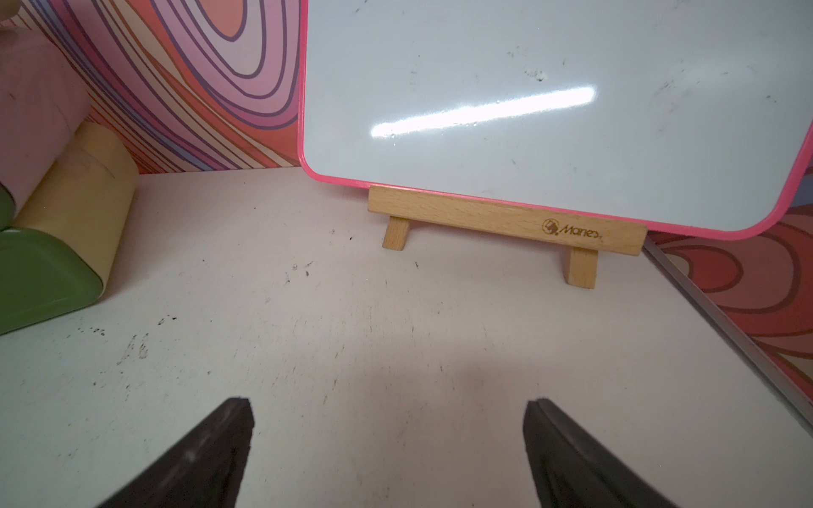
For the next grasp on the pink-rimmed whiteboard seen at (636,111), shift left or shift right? right
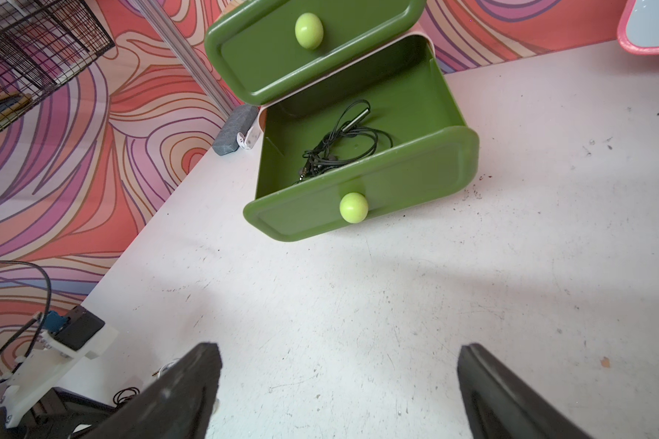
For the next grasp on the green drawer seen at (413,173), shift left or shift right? right
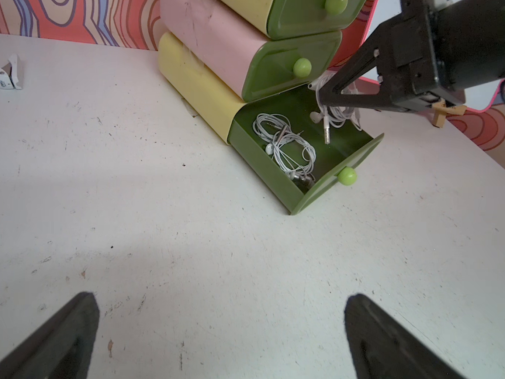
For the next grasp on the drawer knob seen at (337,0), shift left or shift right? right
